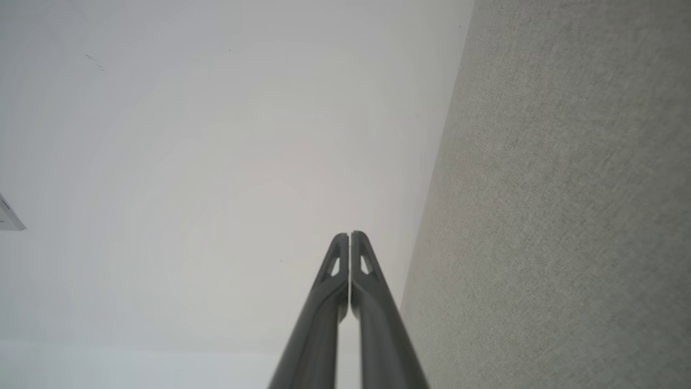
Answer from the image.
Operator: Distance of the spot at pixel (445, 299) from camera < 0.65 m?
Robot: Yes.
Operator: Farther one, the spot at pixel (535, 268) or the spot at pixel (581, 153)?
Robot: Of the spot at pixel (535, 268) and the spot at pixel (581, 153), the camera is farther from the spot at pixel (535, 268).
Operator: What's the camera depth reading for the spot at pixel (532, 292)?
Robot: Measured from the camera, the spot at pixel (532, 292) is 0.185 m away.
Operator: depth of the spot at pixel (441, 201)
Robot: From the viewpoint of this photo, the spot at pixel (441, 201) is 0.365 m away.
